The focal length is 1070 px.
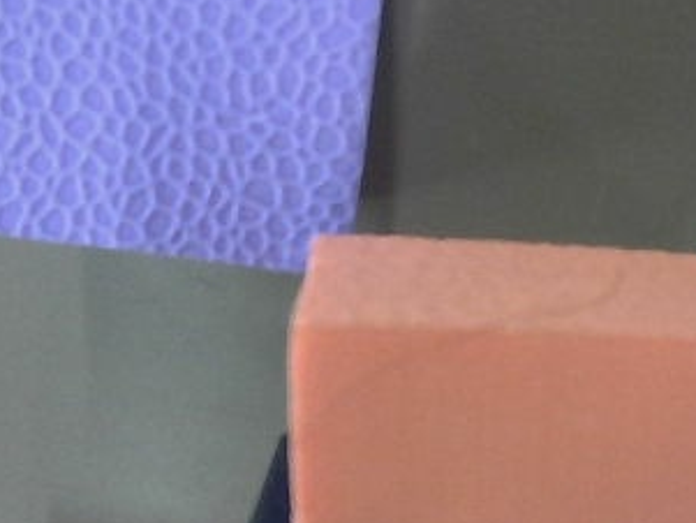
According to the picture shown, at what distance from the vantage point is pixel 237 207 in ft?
0.53

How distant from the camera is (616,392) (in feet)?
0.33

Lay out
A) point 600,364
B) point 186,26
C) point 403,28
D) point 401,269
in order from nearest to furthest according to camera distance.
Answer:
point 600,364 < point 401,269 < point 186,26 < point 403,28

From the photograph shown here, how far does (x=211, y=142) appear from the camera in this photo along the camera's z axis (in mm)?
160

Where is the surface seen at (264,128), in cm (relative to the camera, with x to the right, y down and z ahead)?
(-1.2, -2.0, 15.9)

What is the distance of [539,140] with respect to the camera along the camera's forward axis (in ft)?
0.72

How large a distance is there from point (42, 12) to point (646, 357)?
0.10 metres

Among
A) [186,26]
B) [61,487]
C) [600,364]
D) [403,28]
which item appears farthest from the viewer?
[61,487]

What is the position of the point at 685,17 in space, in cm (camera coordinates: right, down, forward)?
(6.9, -5.0, 21.3)

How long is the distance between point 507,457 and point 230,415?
5.41 inches

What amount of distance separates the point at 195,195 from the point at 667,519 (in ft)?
0.28

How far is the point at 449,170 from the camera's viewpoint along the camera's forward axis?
0.22 metres

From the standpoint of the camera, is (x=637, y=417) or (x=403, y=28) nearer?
(x=637, y=417)

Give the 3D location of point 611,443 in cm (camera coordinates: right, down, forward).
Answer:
(2.5, 1.7, 10.2)

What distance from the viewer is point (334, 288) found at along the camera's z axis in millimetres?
114

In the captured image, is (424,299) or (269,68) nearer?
(424,299)

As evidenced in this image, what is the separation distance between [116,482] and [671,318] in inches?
6.26

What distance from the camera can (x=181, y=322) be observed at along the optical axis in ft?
0.75

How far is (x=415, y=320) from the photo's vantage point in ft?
0.33

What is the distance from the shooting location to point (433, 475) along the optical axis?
0.336 ft

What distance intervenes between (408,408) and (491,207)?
126 mm

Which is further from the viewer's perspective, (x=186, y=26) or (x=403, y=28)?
(x=403, y=28)
